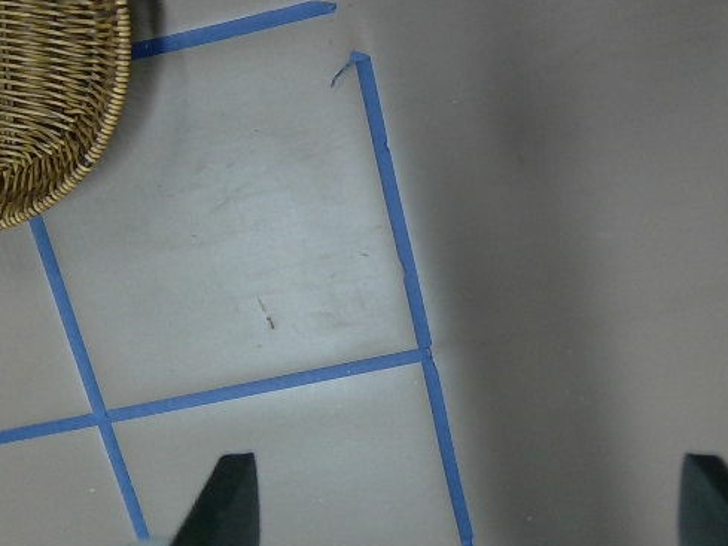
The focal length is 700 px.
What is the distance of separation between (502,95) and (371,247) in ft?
0.425

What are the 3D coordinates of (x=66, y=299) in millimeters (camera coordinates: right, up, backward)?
(-204, -18, -490)

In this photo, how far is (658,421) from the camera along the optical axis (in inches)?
19.05

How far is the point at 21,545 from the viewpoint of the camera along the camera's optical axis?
553mm

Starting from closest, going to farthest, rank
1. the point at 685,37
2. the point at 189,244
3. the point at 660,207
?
the point at 685,37
the point at 660,207
the point at 189,244

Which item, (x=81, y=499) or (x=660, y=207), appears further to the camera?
(x=81, y=499)

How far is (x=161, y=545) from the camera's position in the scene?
542 mm

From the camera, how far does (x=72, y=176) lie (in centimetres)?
42.1

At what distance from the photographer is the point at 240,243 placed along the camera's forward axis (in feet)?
1.540

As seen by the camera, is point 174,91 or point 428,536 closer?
point 174,91

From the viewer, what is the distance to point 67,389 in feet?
1.674

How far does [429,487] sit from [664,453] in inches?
6.72

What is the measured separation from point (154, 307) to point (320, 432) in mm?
146

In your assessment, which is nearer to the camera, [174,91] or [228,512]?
[228,512]

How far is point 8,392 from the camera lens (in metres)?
0.515

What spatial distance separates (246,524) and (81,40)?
0.386 meters

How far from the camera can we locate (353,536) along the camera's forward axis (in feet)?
1.735

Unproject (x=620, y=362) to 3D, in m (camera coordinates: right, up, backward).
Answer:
(0.177, -0.062, -0.473)

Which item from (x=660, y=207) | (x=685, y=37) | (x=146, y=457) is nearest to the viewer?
(x=685, y=37)

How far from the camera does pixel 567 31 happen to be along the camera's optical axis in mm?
414

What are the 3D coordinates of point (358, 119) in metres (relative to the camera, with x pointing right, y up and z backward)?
(-0.004, 0.097, -0.440)

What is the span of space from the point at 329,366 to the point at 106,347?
156mm

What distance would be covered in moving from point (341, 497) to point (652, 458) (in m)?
0.227
